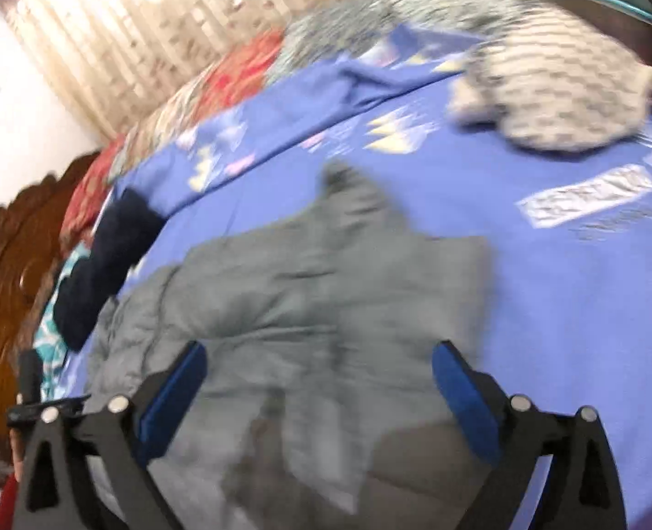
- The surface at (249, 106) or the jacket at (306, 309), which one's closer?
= jacket at (306, 309)
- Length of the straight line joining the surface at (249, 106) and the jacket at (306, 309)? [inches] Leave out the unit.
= 22.1
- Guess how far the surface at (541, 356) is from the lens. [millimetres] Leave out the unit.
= 125
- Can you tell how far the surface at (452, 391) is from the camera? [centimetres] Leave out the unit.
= 8.9
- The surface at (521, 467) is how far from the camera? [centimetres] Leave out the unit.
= 4.1
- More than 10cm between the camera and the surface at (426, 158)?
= Yes.
